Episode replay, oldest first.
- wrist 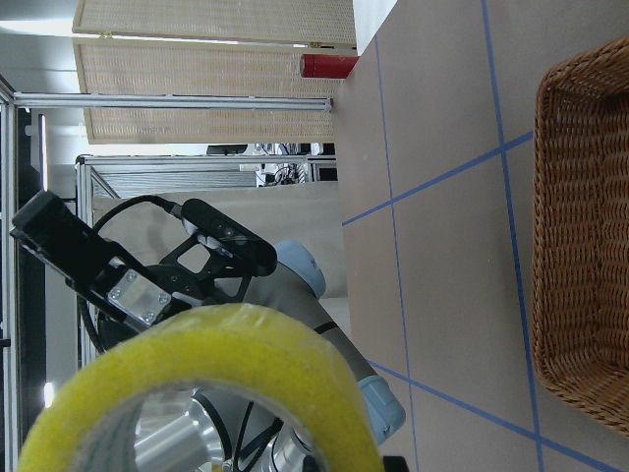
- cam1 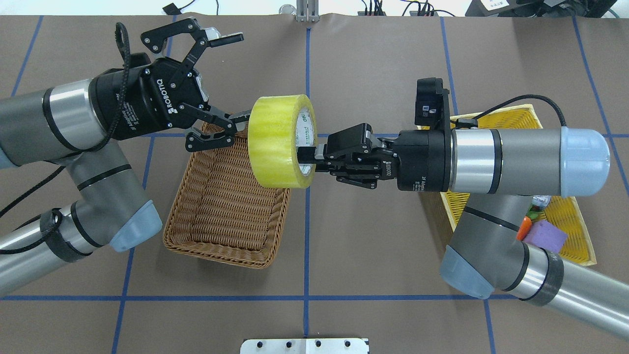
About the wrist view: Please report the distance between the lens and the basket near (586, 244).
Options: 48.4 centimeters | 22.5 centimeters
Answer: 48.4 centimeters
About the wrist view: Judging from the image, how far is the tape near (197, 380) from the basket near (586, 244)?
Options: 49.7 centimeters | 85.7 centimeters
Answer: 49.7 centimeters
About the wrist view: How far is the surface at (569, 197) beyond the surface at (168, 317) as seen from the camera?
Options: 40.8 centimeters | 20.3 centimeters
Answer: 20.3 centimeters
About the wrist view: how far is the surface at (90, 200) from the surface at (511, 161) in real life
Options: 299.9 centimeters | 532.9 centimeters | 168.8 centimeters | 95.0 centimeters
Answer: 168.8 centimeters
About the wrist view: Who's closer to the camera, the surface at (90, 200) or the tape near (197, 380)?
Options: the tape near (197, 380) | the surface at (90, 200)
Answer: the tape near (197, 380)
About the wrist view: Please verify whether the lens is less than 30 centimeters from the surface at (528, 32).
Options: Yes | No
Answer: No
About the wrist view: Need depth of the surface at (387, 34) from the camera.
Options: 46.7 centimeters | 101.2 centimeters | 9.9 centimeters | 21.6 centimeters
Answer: 101.2 centimeters
